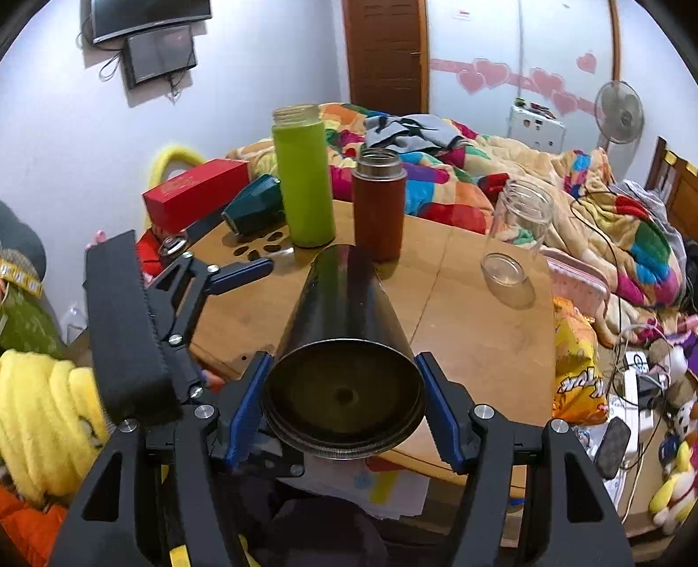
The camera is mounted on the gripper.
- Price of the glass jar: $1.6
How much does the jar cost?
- The jar costs $1.6.
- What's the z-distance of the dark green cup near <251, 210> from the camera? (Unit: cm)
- Around 37.3 cm.
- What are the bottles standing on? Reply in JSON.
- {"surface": "wooden table"}
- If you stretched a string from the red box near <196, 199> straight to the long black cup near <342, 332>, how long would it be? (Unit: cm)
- Around 65.7 cm.
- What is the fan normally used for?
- Moving air to cool people
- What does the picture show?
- A black gripper holds a dark cylindrical container over a wooden table with bottles and a glass jar, in a cluttered bedroom with a colourful blanket behind.
